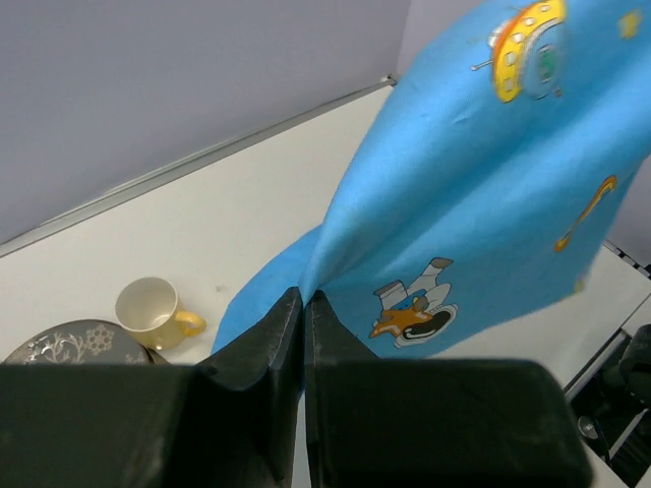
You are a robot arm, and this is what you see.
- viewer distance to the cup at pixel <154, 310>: 54 centimetres
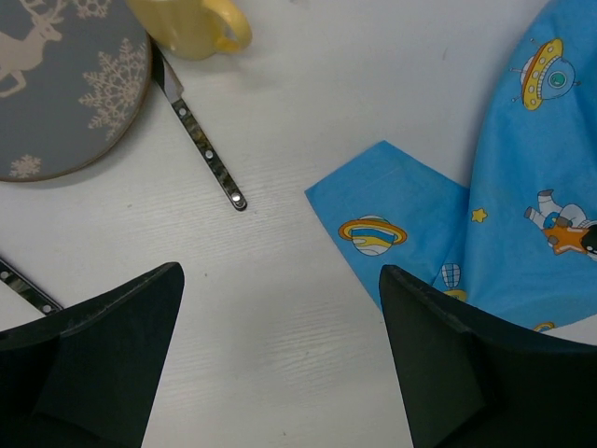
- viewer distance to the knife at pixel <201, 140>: 33 centimetres
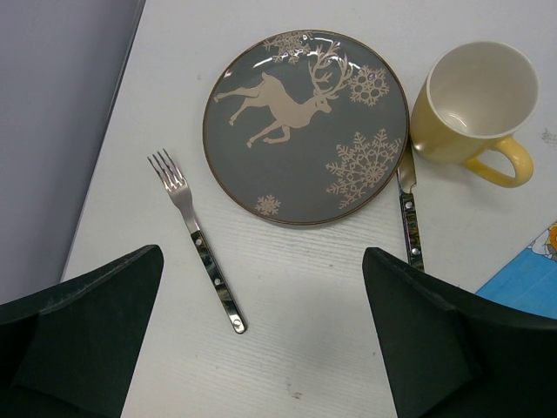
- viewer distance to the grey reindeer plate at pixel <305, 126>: 37 centimetres
